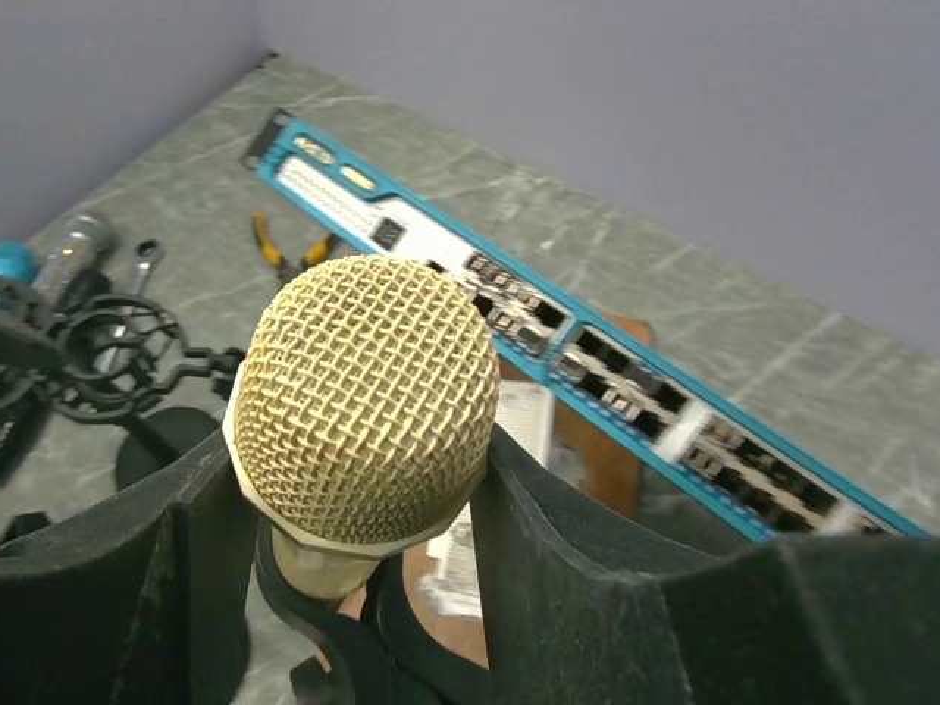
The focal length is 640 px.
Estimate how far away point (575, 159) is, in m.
0.71
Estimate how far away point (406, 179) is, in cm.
76.6
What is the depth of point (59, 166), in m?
0.80
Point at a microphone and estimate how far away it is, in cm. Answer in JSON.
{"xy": [359, 419], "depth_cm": 10.0}
